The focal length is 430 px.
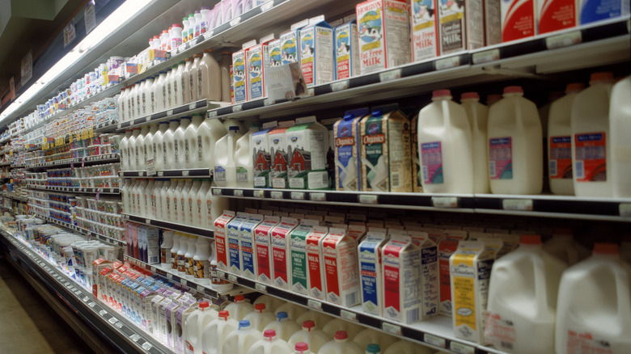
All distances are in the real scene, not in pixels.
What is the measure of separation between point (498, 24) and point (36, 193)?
8.64 m

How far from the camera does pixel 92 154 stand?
495 centimetres

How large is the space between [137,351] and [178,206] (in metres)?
1.08

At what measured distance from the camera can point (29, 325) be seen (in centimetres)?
540

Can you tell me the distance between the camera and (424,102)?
2.13 meters

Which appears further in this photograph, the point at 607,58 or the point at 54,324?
the point at 54,324

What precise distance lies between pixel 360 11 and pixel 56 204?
6618mm

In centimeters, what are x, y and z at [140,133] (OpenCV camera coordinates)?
(-162, -40, 394)

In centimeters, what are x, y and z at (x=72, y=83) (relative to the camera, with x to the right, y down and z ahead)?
(-348, -134, 608)

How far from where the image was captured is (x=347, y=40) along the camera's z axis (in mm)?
1942

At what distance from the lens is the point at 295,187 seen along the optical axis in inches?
85.6

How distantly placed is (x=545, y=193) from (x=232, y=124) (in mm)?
1882

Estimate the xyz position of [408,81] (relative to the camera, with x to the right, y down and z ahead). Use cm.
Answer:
(37, -38, 170)

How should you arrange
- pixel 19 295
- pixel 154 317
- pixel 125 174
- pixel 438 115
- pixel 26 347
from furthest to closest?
pixel 19 295
pixel 26 347
pixel 125 174
pixel 154 317
pixel 438 115

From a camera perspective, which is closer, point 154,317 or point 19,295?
point 154,317

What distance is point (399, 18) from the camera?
173 cm

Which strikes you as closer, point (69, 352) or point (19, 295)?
point (69, 352)

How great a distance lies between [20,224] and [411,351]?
8.53m

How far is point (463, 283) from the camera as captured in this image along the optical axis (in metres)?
1.50

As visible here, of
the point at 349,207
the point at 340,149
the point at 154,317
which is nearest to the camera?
the point at 340,149

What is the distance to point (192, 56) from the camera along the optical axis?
10.00 ft

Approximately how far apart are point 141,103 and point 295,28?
2094mm

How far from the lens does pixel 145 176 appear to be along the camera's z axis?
3.60 meters
